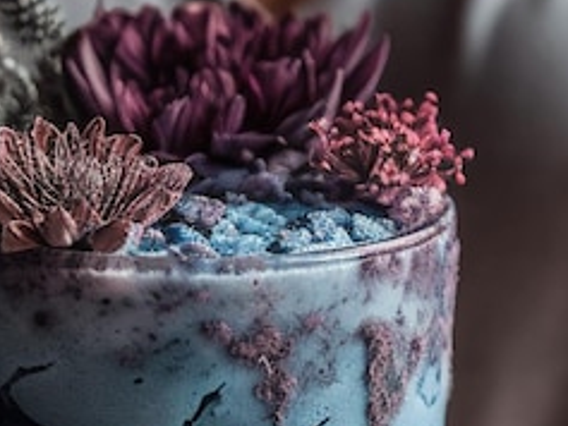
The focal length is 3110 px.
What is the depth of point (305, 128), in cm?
58.0
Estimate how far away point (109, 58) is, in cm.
59.0
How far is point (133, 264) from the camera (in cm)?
55.2
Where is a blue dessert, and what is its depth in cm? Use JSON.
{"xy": [164, 364], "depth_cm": 55.5}
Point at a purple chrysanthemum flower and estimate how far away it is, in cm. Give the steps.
Position in the image: (219, 77)
Edges: (65, 77), (377, 77)
Span in pixels = 377 - 65 = 312 px
Actual span ≈ 5.9 cm
Distance = focal length · actual span / span in pixels = 3110 · 5.9 / 312 = 58.8 cm
